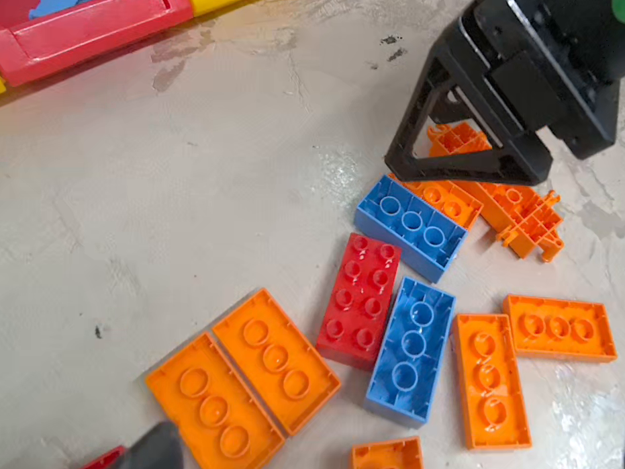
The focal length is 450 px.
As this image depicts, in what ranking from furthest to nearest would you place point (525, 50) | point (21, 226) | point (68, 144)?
point (68, 144) > point (21, 226) > point (525, 50)

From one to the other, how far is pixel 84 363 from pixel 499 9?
9.52 inches

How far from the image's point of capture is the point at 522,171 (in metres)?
0.18

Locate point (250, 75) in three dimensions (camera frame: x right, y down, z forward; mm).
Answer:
(-44, -115, 350)

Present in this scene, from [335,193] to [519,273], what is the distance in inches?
5.18

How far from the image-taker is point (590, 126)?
14.9cm

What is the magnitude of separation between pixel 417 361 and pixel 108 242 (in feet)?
0.60

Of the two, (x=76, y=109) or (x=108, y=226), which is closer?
(x=108, y=226)

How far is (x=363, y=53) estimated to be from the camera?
371 millimetres

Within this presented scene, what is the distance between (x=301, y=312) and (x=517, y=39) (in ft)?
0.58

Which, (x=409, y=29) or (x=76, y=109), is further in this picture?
(x=409, y=29)

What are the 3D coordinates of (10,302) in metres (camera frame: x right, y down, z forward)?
(-0.145, 0.029, 0.267)

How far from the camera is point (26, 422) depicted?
0.24 meters

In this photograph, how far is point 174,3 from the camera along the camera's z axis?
32.7 cm

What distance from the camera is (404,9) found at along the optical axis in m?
0.40

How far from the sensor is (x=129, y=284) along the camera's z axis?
27.2 cm

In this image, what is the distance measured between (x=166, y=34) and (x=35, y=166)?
132 mm

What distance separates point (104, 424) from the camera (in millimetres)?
240

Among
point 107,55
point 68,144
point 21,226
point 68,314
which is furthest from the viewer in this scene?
point 107,55

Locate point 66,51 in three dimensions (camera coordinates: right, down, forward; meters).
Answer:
(-0.147, -0.108, 0.305)

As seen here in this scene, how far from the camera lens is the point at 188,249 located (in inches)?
11.11

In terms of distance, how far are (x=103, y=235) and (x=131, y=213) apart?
0.02 meters

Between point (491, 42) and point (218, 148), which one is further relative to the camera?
point (218, 148)
